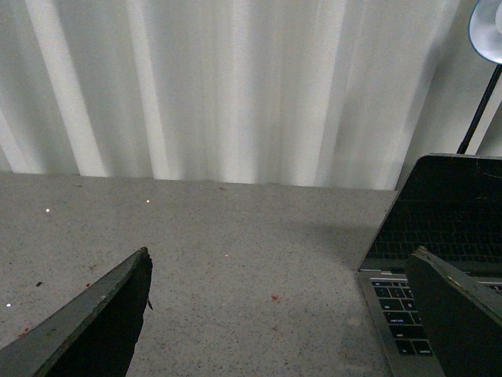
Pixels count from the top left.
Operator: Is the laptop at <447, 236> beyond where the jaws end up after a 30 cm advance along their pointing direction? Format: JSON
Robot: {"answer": false}
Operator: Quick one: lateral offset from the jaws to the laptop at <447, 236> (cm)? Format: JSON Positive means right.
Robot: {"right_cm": 23.2}
